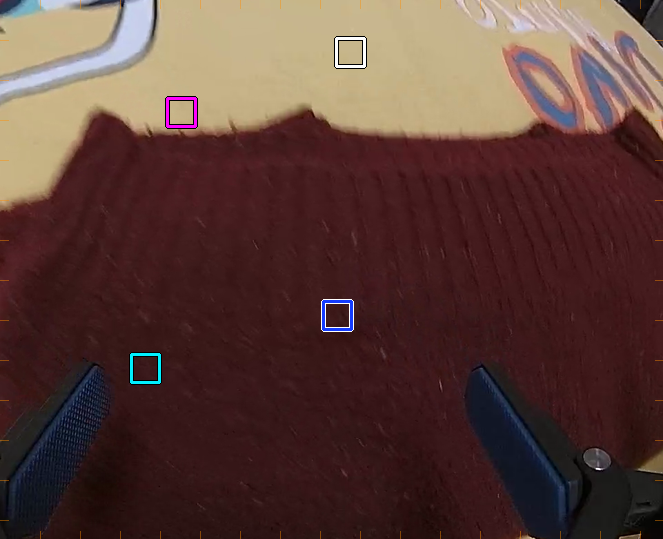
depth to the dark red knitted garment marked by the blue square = 179 mm
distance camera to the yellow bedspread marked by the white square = 283 mm
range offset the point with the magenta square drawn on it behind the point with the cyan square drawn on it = 83 mm
